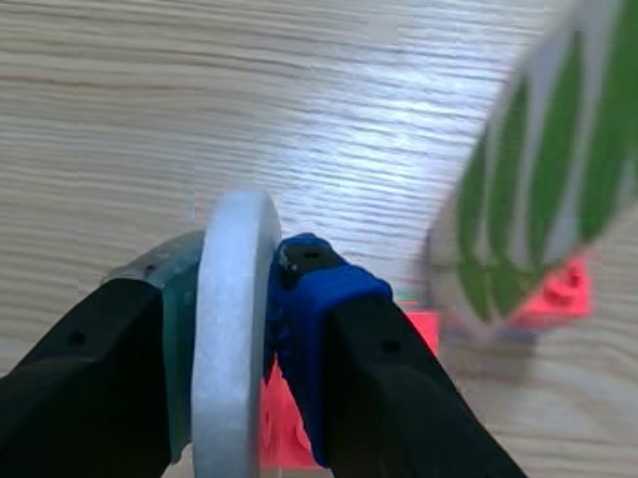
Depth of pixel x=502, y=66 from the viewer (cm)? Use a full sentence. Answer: Measured from the camera, pixel x=502, y=66 is 23.9cm away.
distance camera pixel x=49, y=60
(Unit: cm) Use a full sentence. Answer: Relative to the camera, pixel x=49, y=60 sits at a depth of 23.0cm.
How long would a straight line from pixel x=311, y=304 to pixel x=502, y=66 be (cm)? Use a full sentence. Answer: A string stretched from pixel x=311, y=304 to pixel x=502, y=66 would measure 16.4cm.
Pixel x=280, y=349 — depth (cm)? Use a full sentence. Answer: Measured from the camera, pixel x=280, y=349 is 11.7cm away.
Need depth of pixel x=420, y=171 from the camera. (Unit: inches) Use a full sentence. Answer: Pixel x=420, y=171 has a depth from the camera of 8.9in.
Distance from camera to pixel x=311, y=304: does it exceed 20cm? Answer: No.
